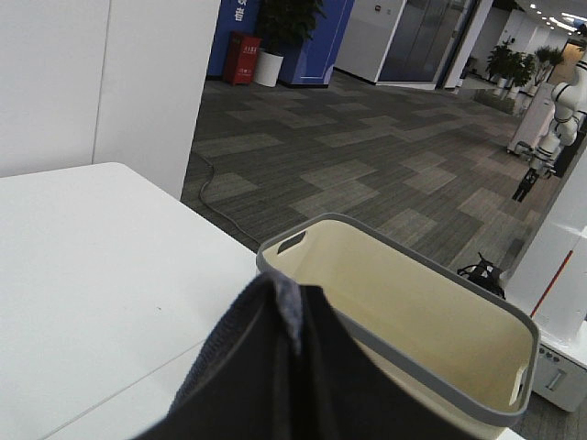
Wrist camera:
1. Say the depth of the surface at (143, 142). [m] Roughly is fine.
about 1.31 meters
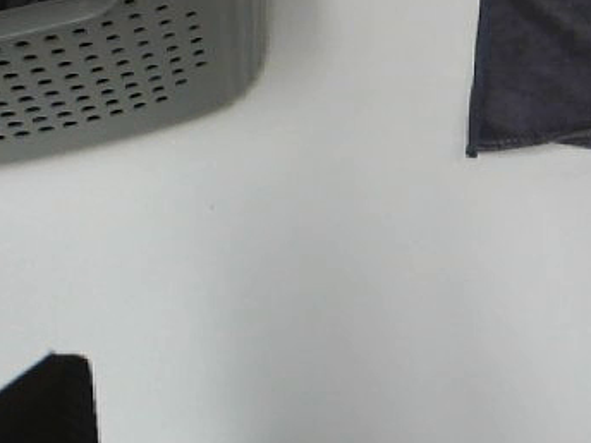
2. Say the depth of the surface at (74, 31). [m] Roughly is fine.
about 0.32 meters
